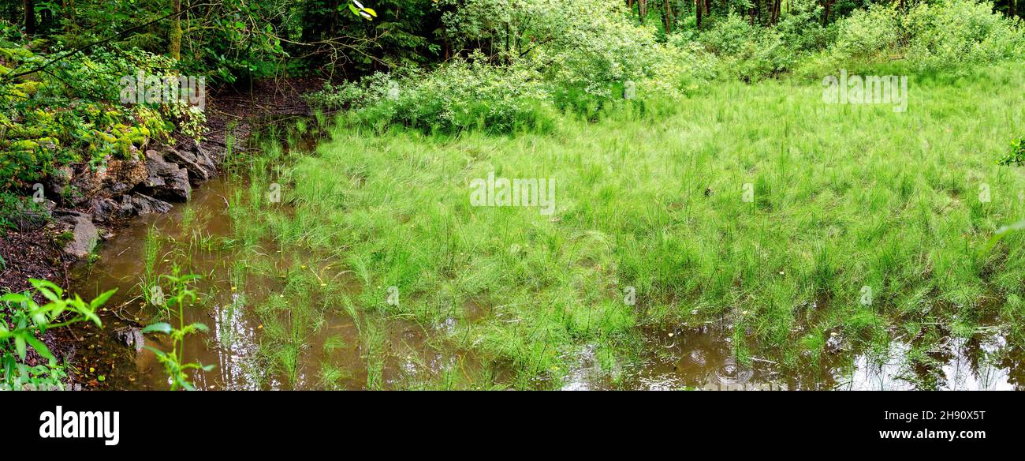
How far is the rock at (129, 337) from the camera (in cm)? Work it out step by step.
Opposite edges: (114, 330), (144, 346)
Actual span ≈ 25.3 cm
Span in the image = √((144 − 114)² + (346 − 330)²) = 34 px
Focal length ≈ 660 px
Depth = focal length × actual span / span in the image = 660 × 25.3 / 34 = 491.1 cm
